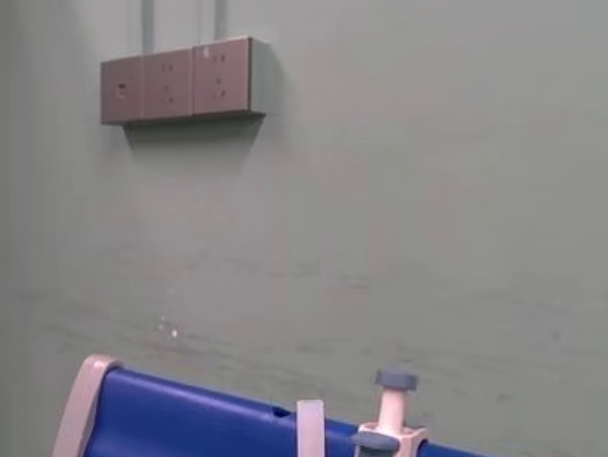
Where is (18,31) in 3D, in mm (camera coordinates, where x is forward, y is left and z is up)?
(1072, 480, 331)

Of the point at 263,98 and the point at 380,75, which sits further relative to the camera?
the point at 263,98

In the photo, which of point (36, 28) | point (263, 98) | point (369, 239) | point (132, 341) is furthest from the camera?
point (36, 28)

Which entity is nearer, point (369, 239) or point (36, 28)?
point (369, 239)

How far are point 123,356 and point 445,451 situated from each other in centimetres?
73.2

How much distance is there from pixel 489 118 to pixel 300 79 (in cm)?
23.3

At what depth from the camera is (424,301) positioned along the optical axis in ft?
2.26

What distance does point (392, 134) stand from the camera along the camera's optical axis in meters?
0.71

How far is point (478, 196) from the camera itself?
661 mm

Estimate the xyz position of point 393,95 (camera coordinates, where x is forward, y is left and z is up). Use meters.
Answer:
(0.711, -0.096, 0.143)

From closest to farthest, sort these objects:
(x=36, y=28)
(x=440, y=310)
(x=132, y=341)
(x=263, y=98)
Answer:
(x=440, y=310) < (x=263, y=98) < (x=132, y=341) < (x=36, y=28)

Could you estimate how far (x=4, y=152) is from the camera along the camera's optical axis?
1096 millimetres

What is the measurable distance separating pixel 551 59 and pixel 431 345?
30.5 centimetres

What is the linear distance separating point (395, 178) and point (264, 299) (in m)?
0.22

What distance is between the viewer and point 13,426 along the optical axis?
1.09 m

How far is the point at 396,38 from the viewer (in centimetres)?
71.0

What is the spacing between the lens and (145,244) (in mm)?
911

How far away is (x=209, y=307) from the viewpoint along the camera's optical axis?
0.85 m

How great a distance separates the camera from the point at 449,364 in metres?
0.67

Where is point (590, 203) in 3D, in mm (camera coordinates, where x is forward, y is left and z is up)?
(606, -264, 23)

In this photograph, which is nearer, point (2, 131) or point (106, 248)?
point (106, 248)

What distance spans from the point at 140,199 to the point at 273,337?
0.29 m

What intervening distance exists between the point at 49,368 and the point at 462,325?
703 mm
